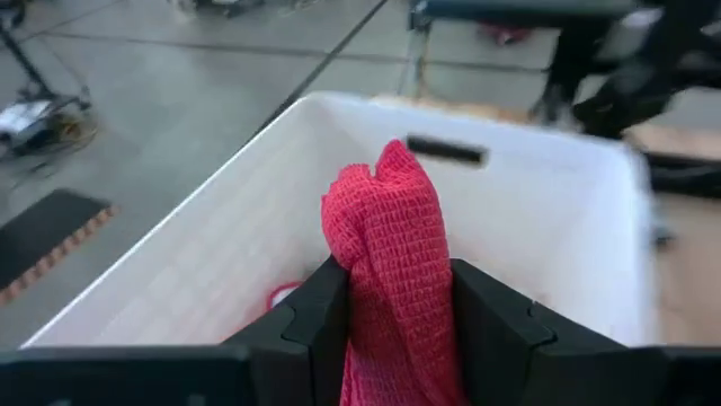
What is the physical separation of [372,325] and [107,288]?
19.9cm

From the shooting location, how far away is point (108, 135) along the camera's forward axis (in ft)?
7.92

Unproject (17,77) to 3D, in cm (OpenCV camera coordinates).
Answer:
(-264.2, -99.0, 276.1)

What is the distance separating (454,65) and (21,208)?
2.85 meters

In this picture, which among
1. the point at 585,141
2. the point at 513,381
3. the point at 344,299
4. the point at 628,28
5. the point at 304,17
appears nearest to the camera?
the point at 513,381

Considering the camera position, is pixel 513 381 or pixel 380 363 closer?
pixel 513 381

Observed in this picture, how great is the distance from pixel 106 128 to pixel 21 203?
2.401 ft

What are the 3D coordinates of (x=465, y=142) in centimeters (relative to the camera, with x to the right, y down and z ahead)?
(9.4, -5.9, 33.4)

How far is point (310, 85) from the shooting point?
2.66 meters

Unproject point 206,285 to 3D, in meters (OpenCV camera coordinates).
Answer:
(-0.123, 0.062, 0.285)

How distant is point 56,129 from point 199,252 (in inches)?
115.45

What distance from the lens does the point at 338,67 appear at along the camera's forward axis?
9.268 ft

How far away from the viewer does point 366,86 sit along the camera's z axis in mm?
2554

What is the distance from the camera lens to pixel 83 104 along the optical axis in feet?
8.73

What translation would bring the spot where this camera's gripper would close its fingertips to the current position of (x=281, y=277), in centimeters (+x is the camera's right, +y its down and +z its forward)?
(-9.5, 5.4, 26.7)

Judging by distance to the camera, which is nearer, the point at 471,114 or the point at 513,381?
the point at 513,381

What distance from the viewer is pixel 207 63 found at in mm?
3123

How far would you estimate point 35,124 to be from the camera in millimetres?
2313

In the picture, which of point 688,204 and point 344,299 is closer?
point 344,299

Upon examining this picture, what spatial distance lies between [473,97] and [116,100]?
2636 millimetres

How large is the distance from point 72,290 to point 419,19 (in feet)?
5.73

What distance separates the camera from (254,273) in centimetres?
33.6

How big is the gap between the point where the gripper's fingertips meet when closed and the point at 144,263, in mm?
196

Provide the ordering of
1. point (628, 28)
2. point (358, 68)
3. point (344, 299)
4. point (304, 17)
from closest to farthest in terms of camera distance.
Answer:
point (344, 299), point (628, 28), point (358, 68), point (304, 17)

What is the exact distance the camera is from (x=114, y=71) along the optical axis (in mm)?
3158

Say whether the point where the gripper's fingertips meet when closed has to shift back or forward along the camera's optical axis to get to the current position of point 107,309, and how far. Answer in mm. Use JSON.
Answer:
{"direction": "forward", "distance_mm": 109}

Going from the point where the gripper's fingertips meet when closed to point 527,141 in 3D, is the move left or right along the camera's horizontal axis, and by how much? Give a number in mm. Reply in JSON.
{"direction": "right", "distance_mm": 129}
